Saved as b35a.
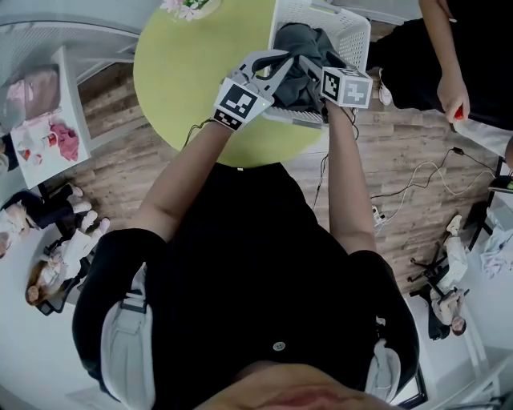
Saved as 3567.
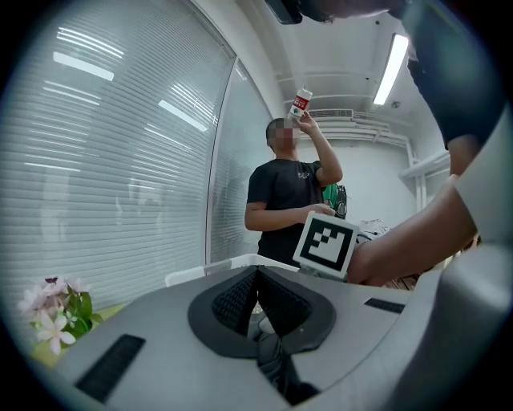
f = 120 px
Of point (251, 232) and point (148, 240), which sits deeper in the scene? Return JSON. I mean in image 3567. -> {"result": "point (251, 232)"}
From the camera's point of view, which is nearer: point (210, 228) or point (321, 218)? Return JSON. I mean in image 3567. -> {"result": "point (321, 218)"}
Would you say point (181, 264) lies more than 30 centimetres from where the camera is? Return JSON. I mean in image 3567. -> {"result": true}
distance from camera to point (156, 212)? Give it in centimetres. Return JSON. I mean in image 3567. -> {"result_cm": 39.6}
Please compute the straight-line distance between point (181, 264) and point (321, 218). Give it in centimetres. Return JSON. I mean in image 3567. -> {"result_cm": 62.8}
